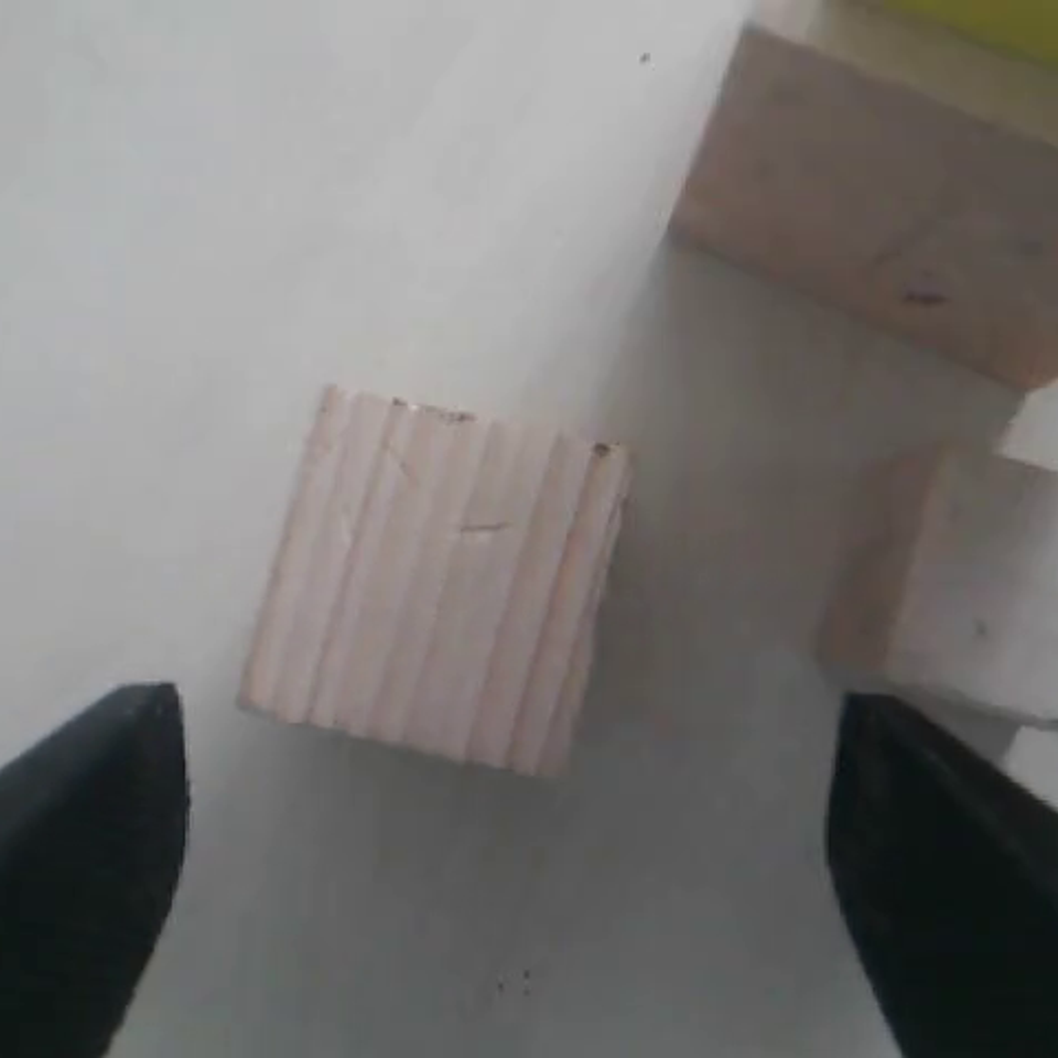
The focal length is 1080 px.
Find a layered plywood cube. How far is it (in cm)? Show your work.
Pixel: (428, 622)
Edges: (401, 742), (476, 420)
Apparent size = sqrt((476 - 401)^2 + (742 - 420)^2) = 331 px
True size ≈ 4.7 cm
Depth = focal length * true size / apparent size = 1080 * 4.7 / 331 = 15.3 cm
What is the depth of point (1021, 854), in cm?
8.4
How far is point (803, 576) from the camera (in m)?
0.20
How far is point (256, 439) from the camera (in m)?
0.21
